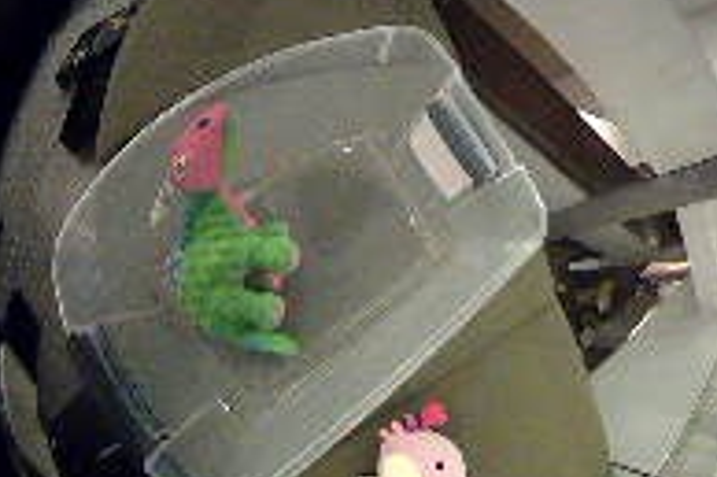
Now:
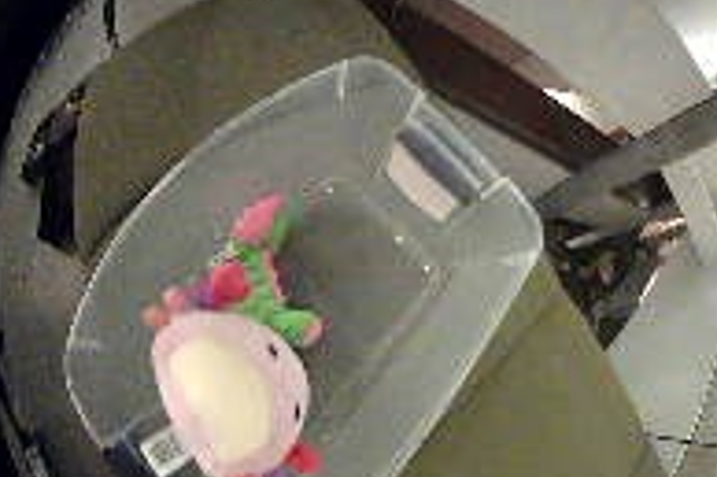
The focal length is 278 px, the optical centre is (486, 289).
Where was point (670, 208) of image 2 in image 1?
[678, 251]
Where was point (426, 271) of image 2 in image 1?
[426, 242]
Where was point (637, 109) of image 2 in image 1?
[665, 146]
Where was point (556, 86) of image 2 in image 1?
[590, 110]
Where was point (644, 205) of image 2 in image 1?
[653, 243]
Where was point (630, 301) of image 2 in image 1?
[620, 334]
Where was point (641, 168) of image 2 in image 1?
[657, 205]
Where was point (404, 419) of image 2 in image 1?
[369, 377]
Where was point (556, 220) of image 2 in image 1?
[564, 240]
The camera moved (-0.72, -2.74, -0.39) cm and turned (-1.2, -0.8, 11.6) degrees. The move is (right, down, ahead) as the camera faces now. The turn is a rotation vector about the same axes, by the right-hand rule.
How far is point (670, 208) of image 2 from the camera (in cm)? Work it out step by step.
Match in image 1: (678, 251)
Lens distortion: too large to triangulate
Depth by eye ≈ 512.8 cm
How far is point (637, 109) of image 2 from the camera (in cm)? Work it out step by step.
Match in image 1: (665, 146)
Lens distortion: too large to triangulate
Depth by eye ≈ 325.8 cm
